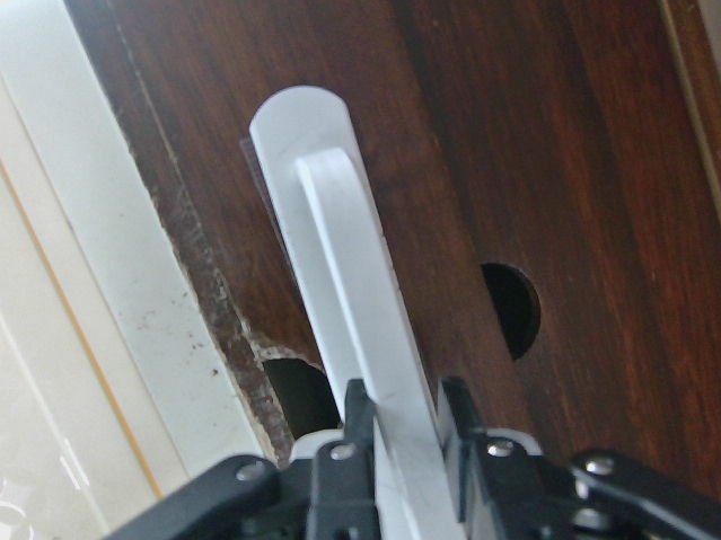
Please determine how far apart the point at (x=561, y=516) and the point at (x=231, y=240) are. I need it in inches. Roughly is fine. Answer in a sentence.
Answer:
A string stretched from the point at (x=561, y=516) to the point at (x=231, y=240) would measure 5 inches.
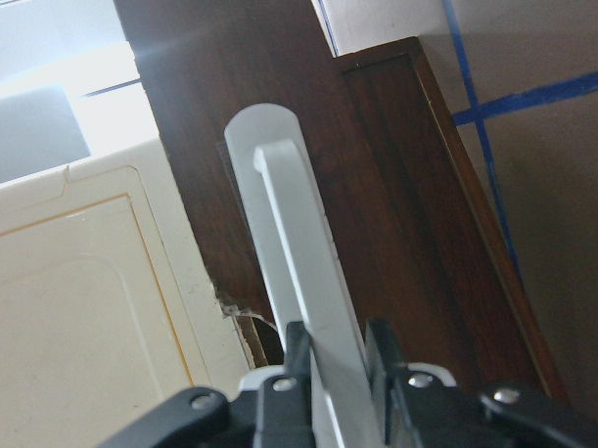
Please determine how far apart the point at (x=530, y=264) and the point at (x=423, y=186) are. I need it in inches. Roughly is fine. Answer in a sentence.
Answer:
A string stretched from the point at (x=530, y=264) to the point at (x=423, y=186) would measure 4 inches.
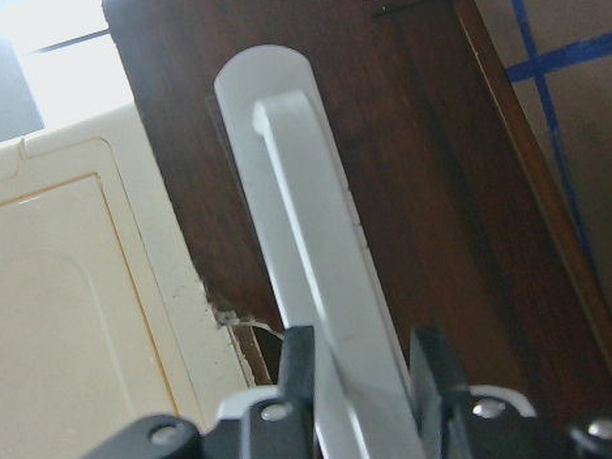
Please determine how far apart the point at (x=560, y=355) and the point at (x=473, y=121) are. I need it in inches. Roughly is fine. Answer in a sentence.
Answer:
A string stretched from the point at (x=560, y=355) to the point at (x=473, y=121) would measure 6 inches.
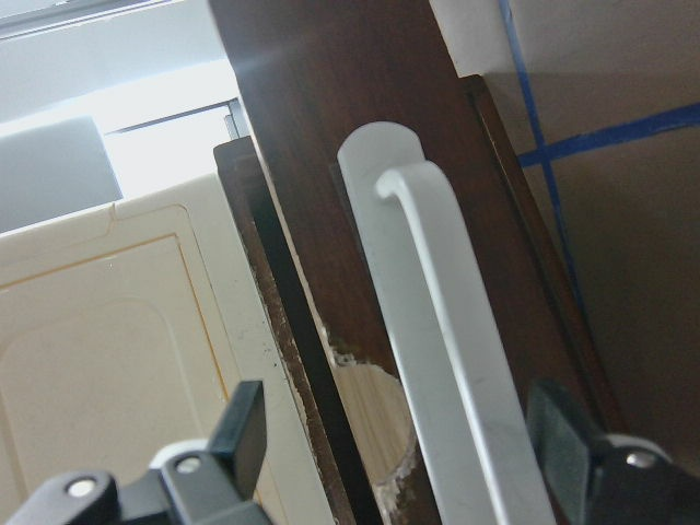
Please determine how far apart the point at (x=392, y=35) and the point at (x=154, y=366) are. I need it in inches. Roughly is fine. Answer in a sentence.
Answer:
A string stretched from the point at (x=392, y=35) to the point at (x=154, y=366) would measure 10 inches.
